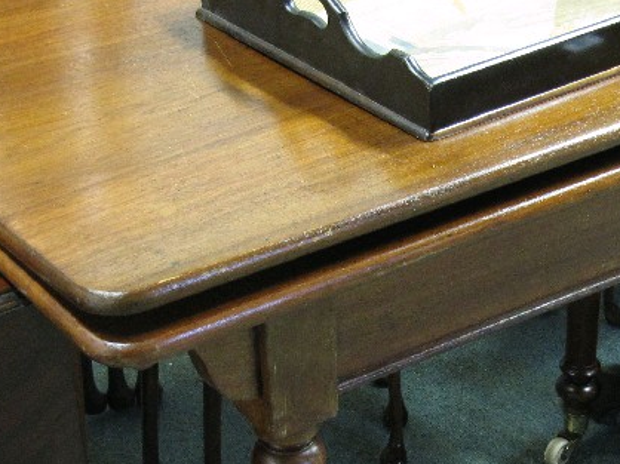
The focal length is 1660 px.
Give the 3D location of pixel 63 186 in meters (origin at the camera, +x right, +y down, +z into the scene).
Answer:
(-0.19, -0.03, 1.32)

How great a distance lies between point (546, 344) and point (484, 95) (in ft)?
4.41

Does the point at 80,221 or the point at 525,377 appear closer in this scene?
the point at 80,221

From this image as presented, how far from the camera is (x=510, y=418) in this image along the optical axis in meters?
2.49

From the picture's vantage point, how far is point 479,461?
240 cm

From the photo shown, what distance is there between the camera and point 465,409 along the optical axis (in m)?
2.51

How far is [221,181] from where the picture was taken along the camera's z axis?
132cm

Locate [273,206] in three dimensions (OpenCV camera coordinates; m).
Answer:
(-0.03, -0.02, 1.28)

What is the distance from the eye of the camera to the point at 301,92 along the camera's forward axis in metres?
1.46

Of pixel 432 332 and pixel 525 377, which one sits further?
pixel 525 377

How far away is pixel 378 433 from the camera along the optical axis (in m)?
2.46

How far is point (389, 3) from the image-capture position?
157cm

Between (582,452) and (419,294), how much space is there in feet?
3.65

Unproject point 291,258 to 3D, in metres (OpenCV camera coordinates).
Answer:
(-0.01, 0.02, 1.25)

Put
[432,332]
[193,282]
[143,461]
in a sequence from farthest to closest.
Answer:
[143,461] → [432,332] → [193,282]

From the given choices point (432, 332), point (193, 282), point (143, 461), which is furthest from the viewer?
point (143, 461)

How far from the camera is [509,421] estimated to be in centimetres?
248

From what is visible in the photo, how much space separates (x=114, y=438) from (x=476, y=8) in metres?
1.16

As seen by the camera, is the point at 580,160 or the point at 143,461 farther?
the point at 143,461

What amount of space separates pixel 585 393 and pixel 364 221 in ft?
3.87

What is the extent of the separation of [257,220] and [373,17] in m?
0.36

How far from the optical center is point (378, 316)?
1370 mm

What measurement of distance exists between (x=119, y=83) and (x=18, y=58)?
112mm
